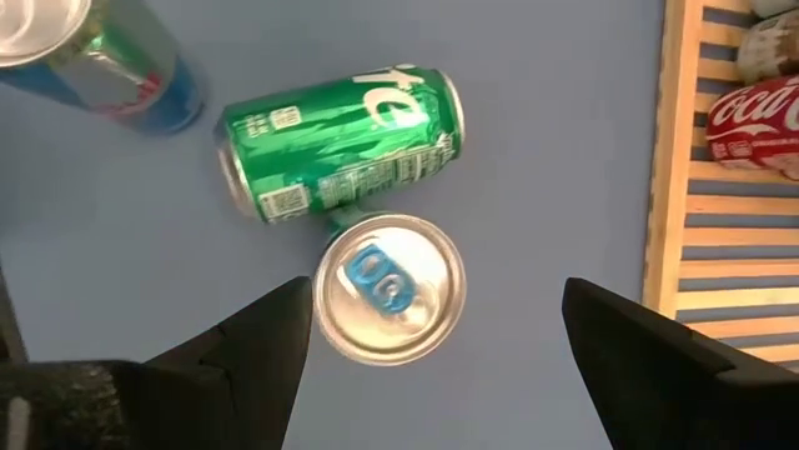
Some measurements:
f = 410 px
- forward gap from the fingertips along the tool axis to the upright blue-and-silver can near (388, 288): 0.015 m
- side offset from the gripper to the upright blue-and-silver can near (388, 288): left 0.015 m
